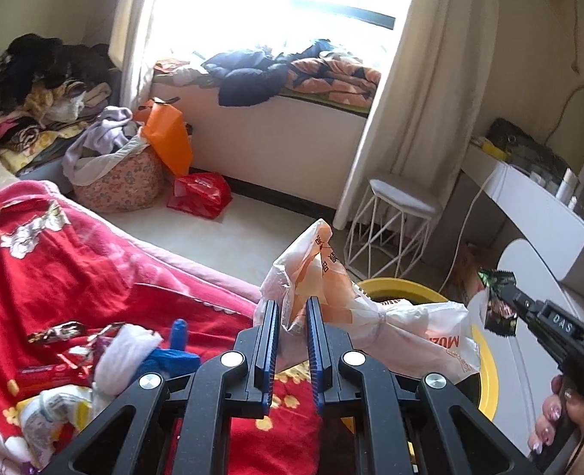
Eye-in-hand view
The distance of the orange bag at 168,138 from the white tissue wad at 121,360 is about 53 in.
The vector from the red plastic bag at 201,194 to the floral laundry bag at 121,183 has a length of 17 in.
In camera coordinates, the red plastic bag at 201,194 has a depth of 53 in.
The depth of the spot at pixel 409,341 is 5 in.
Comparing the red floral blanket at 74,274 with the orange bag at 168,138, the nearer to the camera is the red floral blanket.
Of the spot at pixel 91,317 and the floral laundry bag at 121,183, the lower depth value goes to the spot at pixel 91,317.
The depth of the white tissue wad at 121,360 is 6 in.
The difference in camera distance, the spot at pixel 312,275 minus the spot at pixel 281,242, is -47 in.
